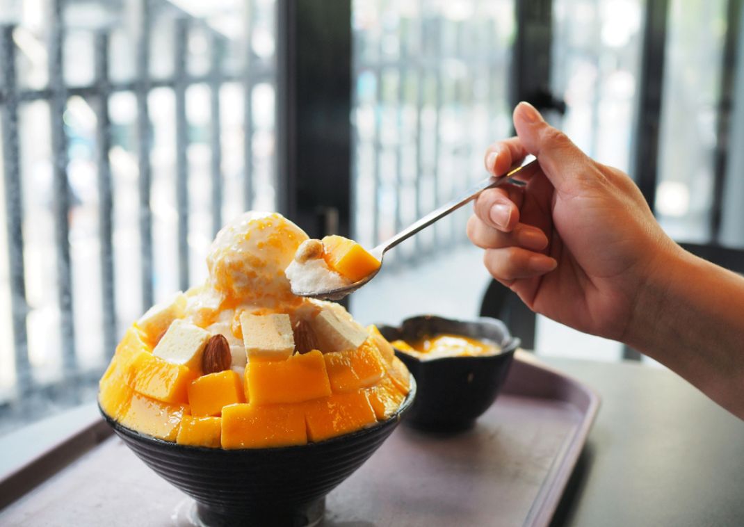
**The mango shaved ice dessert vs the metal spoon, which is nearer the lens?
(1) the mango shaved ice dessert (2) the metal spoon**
(1)

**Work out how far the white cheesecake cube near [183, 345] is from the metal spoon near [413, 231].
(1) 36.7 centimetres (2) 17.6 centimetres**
(2)

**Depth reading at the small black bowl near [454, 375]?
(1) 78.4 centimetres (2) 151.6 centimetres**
(1)

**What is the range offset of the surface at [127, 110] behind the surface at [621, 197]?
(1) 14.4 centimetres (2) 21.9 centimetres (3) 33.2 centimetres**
(2)

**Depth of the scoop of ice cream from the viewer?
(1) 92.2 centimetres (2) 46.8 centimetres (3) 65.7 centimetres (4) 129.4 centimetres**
(3)

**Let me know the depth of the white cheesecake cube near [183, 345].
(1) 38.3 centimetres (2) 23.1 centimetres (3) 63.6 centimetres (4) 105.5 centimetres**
(3)

